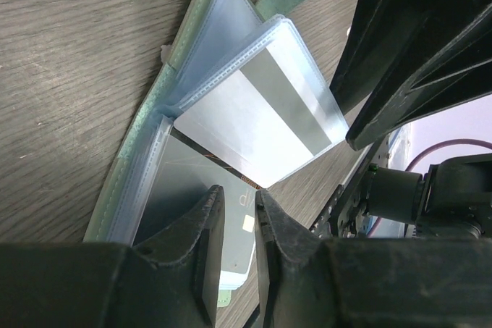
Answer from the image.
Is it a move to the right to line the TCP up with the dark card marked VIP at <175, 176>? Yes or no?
No

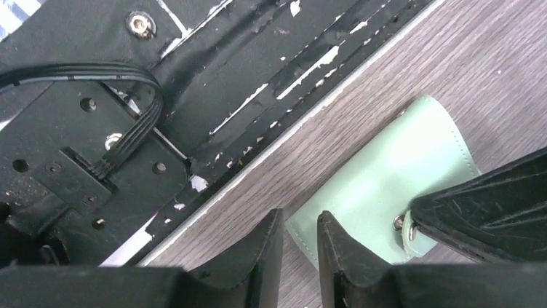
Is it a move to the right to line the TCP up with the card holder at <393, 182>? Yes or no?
Yes

